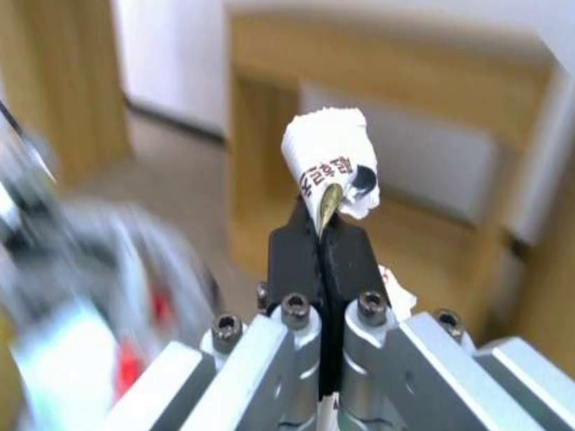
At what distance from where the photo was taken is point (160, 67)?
140.9 centimetres

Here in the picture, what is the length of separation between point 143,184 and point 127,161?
0.163 meters

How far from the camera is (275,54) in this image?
0.676 m

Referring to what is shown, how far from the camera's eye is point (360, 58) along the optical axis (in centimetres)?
60.7

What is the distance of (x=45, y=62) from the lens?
3.129ft

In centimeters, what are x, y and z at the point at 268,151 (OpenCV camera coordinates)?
(-5.3, -12.7, 91.4)

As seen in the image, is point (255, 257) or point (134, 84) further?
point (134, 84)

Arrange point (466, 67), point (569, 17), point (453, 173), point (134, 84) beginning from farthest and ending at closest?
point (134, 84)
point (453, 173)
point (569, 17)
point (466, 67)

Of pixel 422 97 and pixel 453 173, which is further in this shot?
pixel 453 173

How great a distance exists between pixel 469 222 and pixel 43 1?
1.260m

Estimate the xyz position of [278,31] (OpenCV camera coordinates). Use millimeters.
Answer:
(-18, -266, 657)

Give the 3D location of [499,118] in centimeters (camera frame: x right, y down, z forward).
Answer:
(32.9, -11.3, 53.2)

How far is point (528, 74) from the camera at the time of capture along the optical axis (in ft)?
1.628

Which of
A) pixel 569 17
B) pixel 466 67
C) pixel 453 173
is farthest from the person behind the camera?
pixel 453 173

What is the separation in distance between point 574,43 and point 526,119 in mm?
502

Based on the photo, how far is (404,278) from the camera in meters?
0.769

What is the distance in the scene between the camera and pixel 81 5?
3.295 feet

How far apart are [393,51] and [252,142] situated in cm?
37.9

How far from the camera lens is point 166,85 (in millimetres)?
1432

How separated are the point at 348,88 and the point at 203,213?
0.599 metres

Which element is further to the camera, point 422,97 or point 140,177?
point 140,177

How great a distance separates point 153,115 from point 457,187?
1266 millimetres

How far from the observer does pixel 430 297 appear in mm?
727
